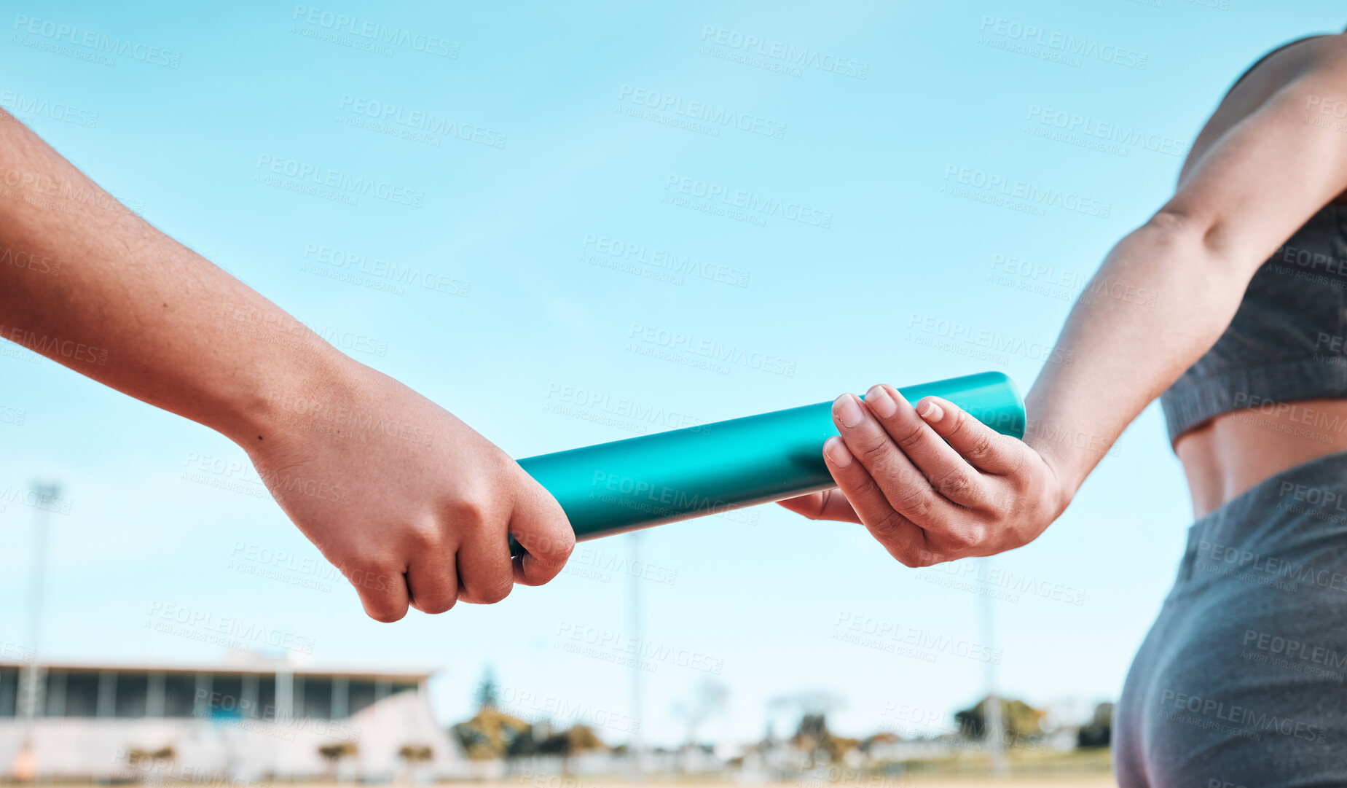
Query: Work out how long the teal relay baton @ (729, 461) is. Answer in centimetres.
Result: Approximately 27.0 cm.
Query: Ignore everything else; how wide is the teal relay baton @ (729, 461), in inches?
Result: Approximately 1.7 in.
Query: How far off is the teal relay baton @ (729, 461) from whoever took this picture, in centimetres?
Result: Approximately 64.4 cm.
